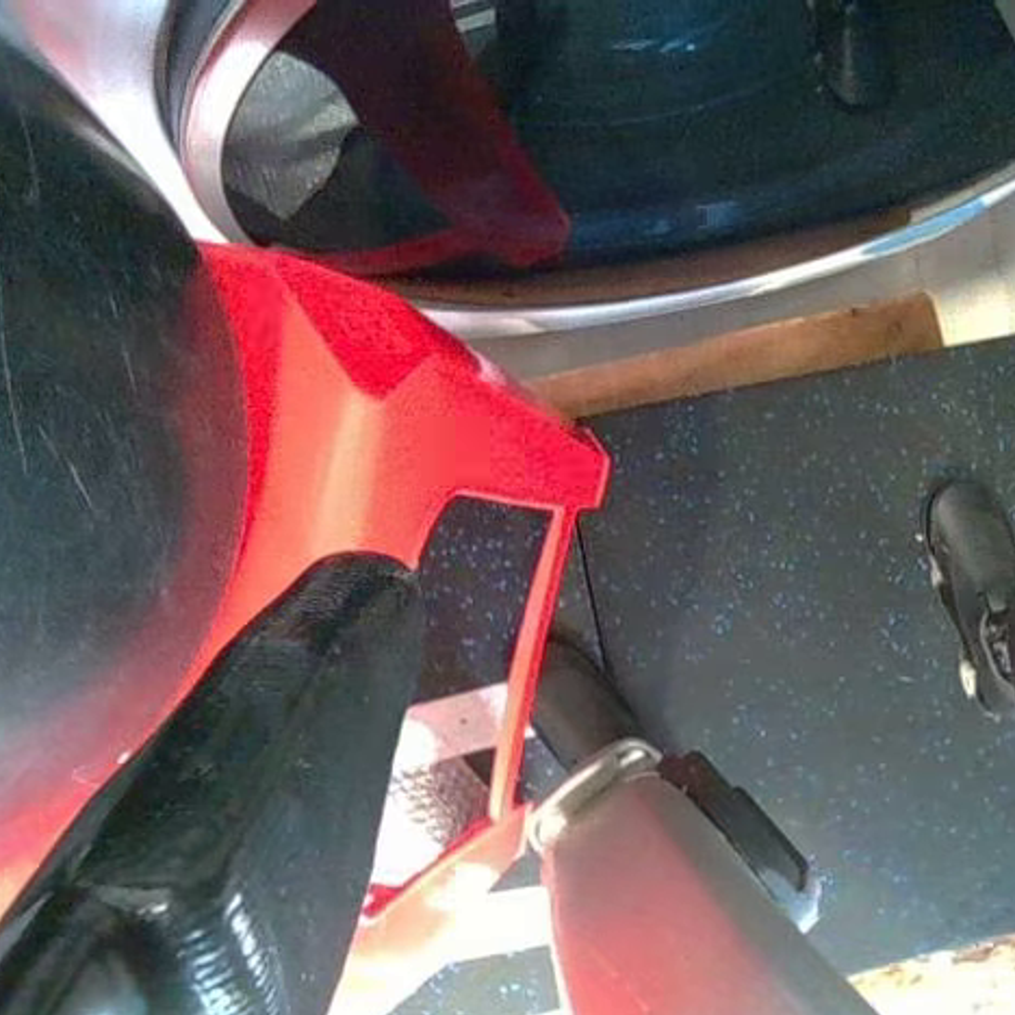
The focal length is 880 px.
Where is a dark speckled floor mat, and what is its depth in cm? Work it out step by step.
Location: (846, 630)
Opposite edges: (845, 371), (957, 944)
Size in the image = √((957 - 845)² + (944 - 371)²) = 584 px
True size ≈ 47.1 cm
Depth = focal length · true size / size in the image = 880 · 47.1 / 584 = 71.0 cm
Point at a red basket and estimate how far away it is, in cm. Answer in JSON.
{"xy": [371, 434], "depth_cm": 25.5}
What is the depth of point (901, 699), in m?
0.697
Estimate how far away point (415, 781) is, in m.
0.671
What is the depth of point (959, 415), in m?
0.689
